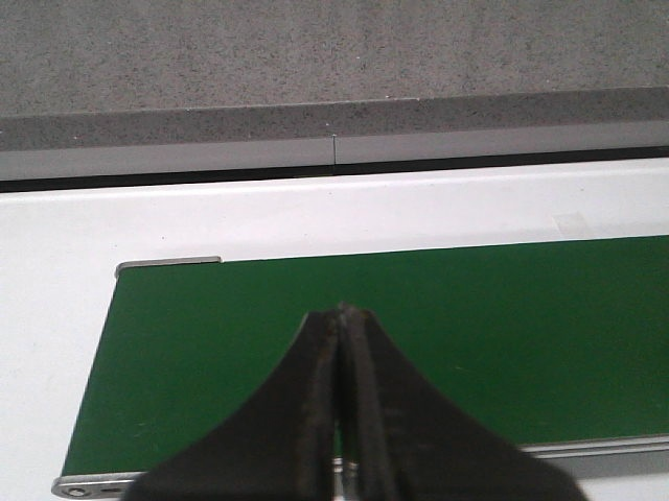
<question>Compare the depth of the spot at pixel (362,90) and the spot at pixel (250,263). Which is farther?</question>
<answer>spot at pixel (362,90)</answer>
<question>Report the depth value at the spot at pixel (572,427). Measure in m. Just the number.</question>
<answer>0.300</answer>
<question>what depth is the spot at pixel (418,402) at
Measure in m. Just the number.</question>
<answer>0.078</answer>
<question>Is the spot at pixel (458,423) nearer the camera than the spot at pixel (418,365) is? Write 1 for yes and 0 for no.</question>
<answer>1</answer>
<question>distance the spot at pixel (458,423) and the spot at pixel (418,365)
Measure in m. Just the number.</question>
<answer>0.268</answer>
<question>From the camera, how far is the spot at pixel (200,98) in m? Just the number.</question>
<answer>0.492</answer>
